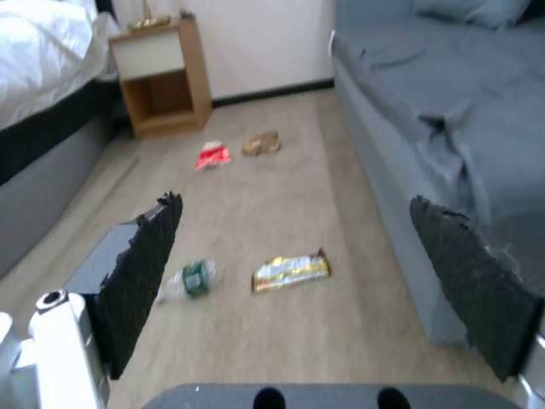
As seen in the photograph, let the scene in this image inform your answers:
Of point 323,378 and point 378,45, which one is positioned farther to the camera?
point 378,45

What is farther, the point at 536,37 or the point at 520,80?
the point at 536,37

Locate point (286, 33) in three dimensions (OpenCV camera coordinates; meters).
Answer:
(0.084, -0.793, 1.693)

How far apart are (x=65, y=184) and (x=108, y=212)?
27.0 cm

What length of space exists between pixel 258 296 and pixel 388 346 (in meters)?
0.314

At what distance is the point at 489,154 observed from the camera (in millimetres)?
382

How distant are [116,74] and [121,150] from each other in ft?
1.036

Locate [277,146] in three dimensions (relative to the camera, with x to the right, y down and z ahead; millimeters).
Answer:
(24, -202, 1283)

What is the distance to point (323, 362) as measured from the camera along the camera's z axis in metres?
0.566

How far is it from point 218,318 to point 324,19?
4.917 feet

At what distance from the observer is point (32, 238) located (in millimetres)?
1006

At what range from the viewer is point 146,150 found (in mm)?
1517

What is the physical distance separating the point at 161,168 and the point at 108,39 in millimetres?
613

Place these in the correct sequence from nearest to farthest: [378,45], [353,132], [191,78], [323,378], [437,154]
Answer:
[437,154] → [323,378] → [378,45] → [353,132] → [191,78]

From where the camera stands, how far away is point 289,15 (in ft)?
5.422

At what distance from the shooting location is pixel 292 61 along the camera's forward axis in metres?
1.758

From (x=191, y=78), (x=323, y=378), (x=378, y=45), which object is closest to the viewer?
(x=323, y=378)

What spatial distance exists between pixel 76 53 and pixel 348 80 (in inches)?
45.60

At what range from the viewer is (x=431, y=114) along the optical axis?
498 mm

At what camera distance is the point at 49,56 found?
3.631ft

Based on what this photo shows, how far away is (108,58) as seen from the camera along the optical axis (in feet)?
4.717

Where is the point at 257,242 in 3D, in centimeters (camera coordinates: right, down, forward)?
(-4.8, 8.8, 85.4)

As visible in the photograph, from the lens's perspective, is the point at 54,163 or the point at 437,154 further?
the point at 54,163
